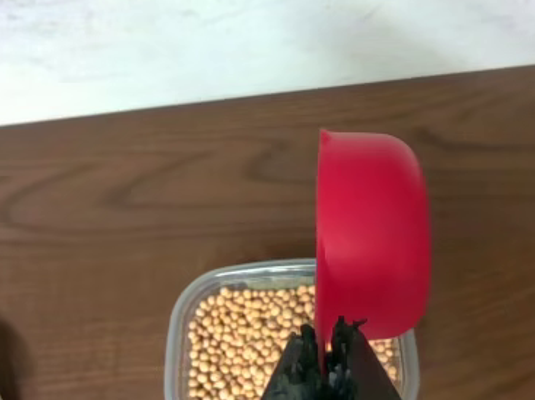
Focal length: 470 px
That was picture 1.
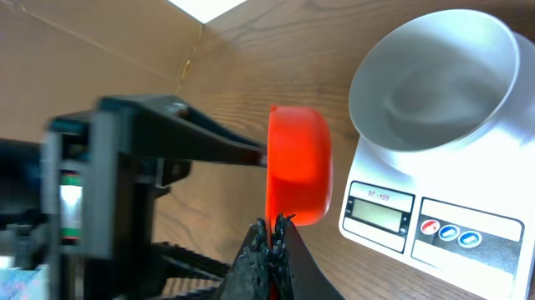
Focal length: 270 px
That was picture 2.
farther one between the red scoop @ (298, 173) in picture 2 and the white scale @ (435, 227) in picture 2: white scale
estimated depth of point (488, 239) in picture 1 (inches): 15
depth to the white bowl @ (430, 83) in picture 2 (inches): 10
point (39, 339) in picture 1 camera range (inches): 16
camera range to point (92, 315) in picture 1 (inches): 16
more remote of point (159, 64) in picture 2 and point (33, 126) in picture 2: point (159, 64) in picture 2
